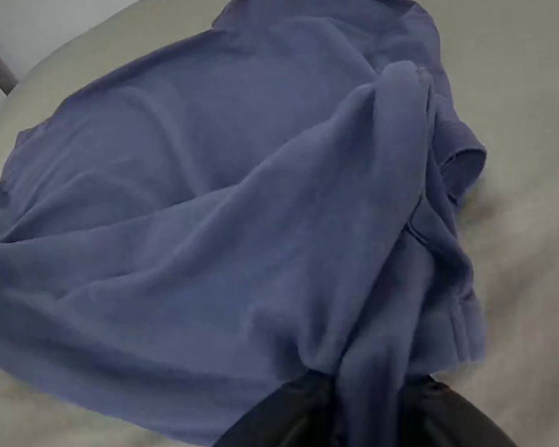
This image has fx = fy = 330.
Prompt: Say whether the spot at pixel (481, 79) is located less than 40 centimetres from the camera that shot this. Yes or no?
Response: yes

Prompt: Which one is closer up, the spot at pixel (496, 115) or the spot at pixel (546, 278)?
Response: spot at pixel (546, 278)

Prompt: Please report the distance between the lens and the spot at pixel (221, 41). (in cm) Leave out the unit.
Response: 27.5

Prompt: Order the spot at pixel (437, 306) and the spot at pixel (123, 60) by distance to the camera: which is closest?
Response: spot at pixel (437, 306)

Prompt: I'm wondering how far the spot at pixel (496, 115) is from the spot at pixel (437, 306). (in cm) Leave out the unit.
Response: 12.0

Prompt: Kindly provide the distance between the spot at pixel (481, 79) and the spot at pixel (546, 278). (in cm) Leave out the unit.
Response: 13.3

